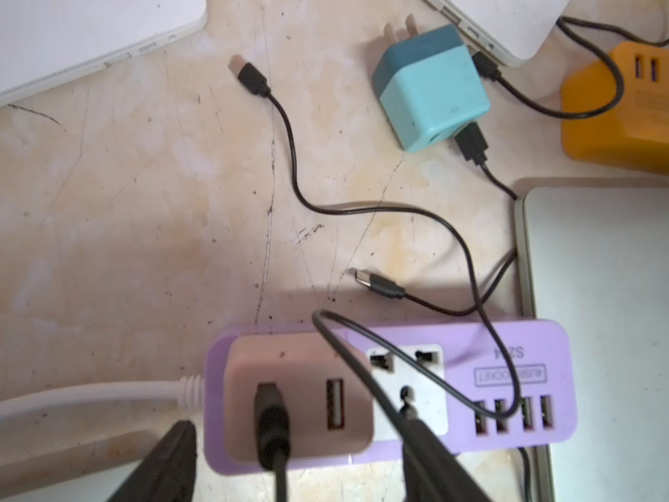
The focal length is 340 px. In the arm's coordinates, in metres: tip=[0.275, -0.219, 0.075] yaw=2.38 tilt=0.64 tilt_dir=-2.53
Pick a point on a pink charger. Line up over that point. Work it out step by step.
Pink charger: at (297, 404)
Going straight down, the gripper lands at: (295, 438)
Gap right in the image ≈ -0.001 m
Gap up in the image ≈ 0.011 m
Image right, in the arm's axes = (cos(yaw), sin(yaw)) = (cos(2.38), sin(2.38)) = (-0.724, 0.690)
Image up, in the arm's axes = (-sin(yaw), cos(yaw)) = (-0.690, -0.724)
Move = gap right × image right + gap up × image up = -0.001 × (-0.724, 0.690) + 0.011 × (-0.690, -0.724) = (-0.007, -0.009) m
Target = tip + move = (0.275, -0.219) + (-0.007, -0.009) = (0.268, -0.228) m
Length of the move = √((-0.007)² + (-0.009)²) = 0.011 m
Already lined up (within 0.02 m)? 0.011 < 0.02, so yes
